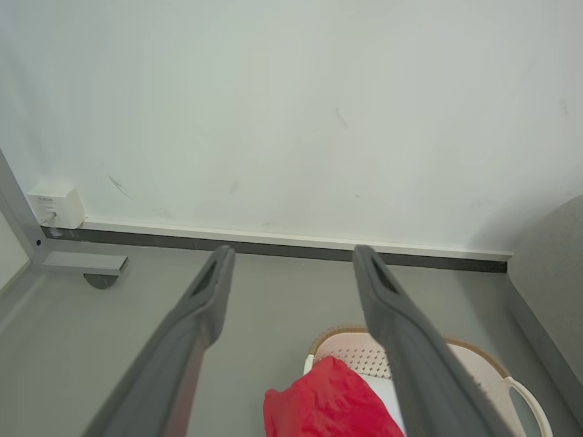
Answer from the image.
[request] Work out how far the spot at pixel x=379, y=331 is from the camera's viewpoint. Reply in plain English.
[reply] 83 mm.
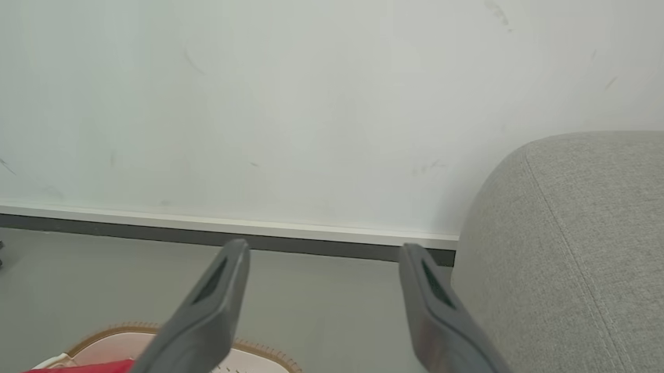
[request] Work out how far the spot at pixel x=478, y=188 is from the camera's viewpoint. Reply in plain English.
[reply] 636 mm.
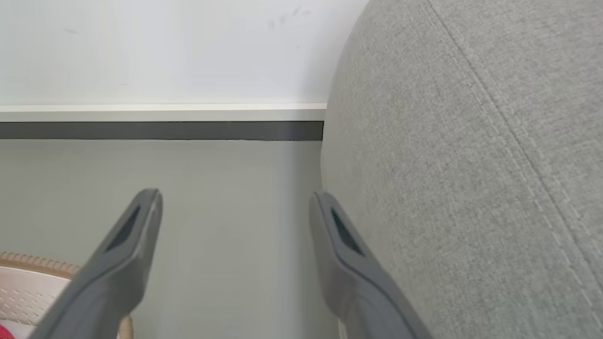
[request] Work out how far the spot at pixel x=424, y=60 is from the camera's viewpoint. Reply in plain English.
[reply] 232 mm.
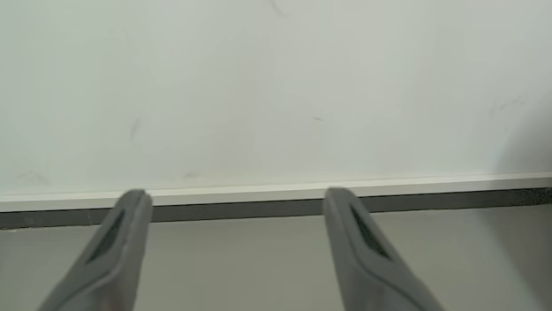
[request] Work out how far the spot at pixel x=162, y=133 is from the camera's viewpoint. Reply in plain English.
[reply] 669 mm.
